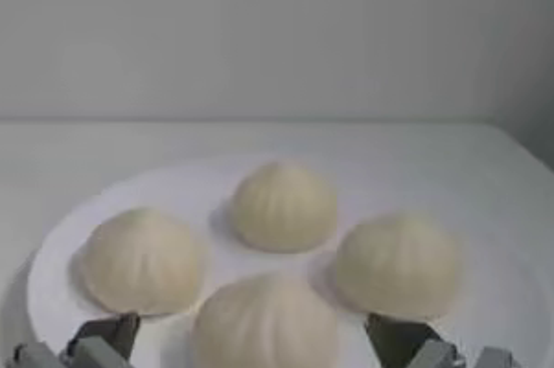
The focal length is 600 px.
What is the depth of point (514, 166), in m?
0.631
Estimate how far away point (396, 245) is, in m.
0.351
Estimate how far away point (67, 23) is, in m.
0.616
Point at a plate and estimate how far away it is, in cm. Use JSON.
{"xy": [503, 315], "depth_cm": 36.4}
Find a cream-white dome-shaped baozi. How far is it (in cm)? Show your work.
Location: (142, 256)
Opposite edges: (78, 261), (205, 261)
Span in pixels = 205 − 78 = 127 px
Real span ≈ 7.9 cm
Depth = focal length × real span / span in pixels = 600 × 7.9 / 127 = 37.3 cm
